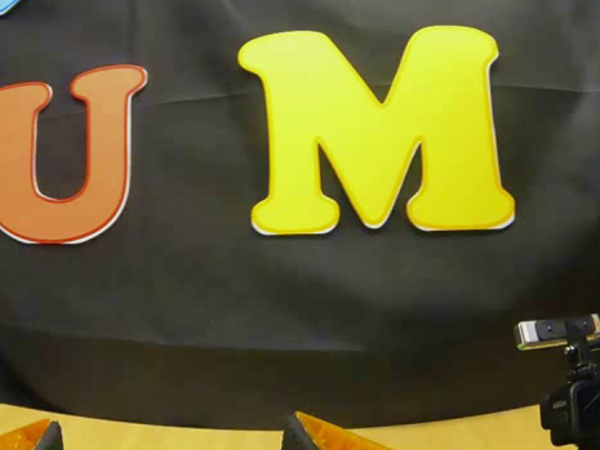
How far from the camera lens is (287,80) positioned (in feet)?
1.40

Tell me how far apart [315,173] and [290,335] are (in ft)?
0.68

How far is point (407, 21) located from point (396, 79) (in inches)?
3.50

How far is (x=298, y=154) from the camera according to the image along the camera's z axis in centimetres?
43.7

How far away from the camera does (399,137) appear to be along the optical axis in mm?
436

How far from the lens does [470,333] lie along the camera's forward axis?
47.1 cm

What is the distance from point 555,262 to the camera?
46.9cm

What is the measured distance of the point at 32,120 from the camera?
42.6 centimetres

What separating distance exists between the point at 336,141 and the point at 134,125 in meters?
0.23

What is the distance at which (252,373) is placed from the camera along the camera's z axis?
46.6 centimetres

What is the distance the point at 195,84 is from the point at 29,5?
30.3 cm

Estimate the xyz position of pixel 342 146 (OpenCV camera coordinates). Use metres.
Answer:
(0.048, -0.095, 0.436)

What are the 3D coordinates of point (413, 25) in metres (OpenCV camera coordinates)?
(0.147, -0.261, 0.422)

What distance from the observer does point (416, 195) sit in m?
0.44

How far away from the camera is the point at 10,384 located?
1.502 feet

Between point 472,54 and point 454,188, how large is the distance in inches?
7.25

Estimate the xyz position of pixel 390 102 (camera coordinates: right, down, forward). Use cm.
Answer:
(10.5, -15.1, 43.2)

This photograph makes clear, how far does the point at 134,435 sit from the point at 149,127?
0.45 meters
